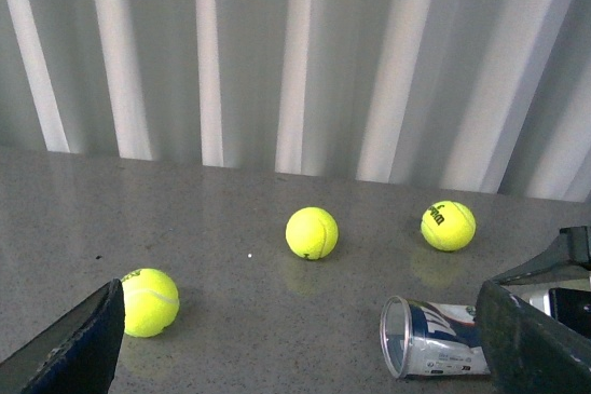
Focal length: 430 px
Prompt: how far is the hand from the can at the finger tips
Round it.
Response: About 31 centimetres.

